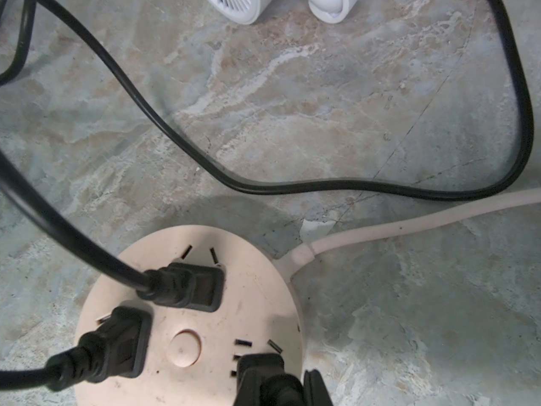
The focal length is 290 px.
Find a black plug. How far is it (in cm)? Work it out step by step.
Position in the image: (109, 350)
Edges: (57, 354), (148, 338)
Apparent span = √((148 − 57)² + (354 − 338)²) = 92 px
Real span ≈ 3.7 cm
Distance = focal length × real span / apparent span = 290 × 3.7 / 92 = 11.7 cm
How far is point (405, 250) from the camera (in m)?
0.16
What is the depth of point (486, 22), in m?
0.18
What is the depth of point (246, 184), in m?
0.17
